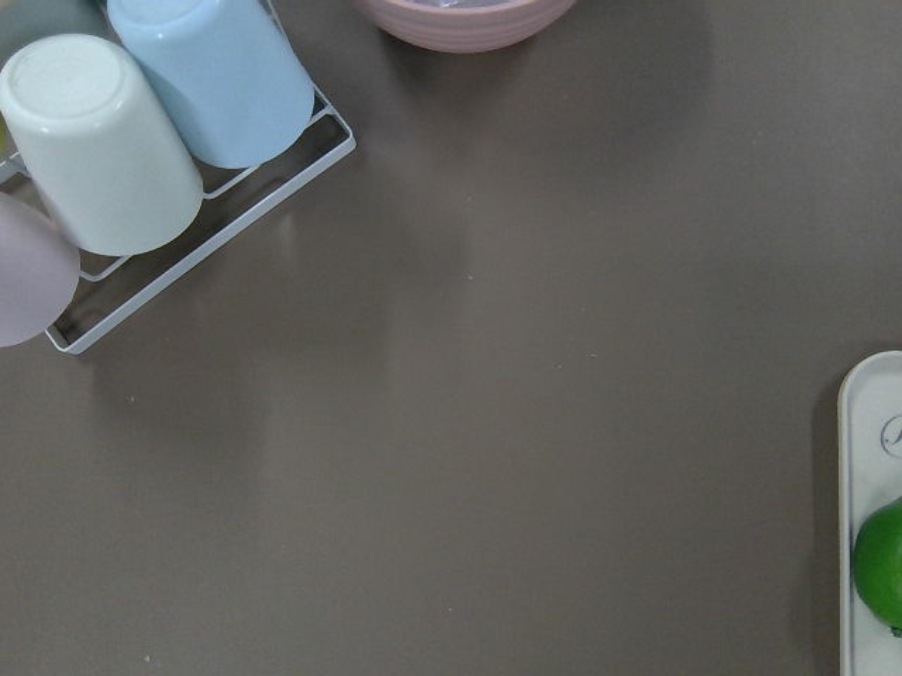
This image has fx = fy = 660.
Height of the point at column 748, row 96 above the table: 0 mm
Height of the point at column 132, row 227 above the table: 104 mm
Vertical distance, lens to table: 401 mm
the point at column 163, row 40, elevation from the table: 155 mm
